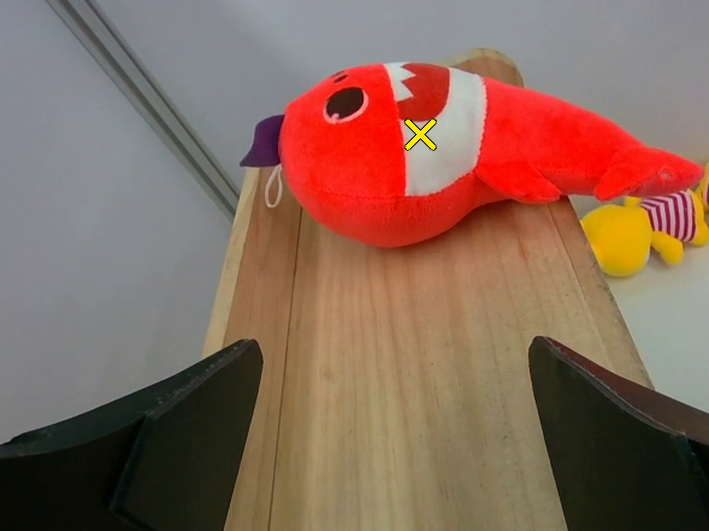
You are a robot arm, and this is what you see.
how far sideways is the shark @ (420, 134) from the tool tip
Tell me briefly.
Close to 1.3 cm right.

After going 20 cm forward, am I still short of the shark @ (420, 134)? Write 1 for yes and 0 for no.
0

